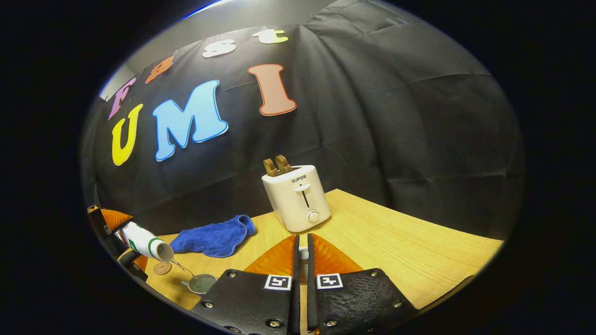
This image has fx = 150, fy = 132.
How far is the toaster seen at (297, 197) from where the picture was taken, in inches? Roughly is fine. 12 inches.
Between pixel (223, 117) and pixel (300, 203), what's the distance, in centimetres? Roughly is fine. 46 centimetres.
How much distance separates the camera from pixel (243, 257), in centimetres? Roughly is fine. 27 centimetres.
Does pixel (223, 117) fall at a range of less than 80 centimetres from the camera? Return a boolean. True
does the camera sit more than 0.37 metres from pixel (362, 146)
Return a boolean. True
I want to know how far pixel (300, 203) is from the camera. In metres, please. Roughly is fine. 0.32 metres.
